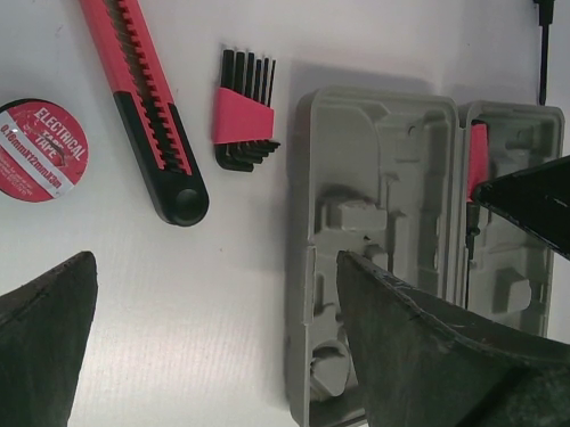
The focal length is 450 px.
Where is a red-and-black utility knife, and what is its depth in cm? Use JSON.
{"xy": [141, 92], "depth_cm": 20.1}
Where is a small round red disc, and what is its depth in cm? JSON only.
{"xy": [32, 144], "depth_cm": 18.2}
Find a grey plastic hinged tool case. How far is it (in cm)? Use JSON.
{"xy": [380, 156], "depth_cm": 27.7}
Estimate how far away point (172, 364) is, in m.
0.234
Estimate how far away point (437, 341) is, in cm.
8.0
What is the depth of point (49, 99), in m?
0.193
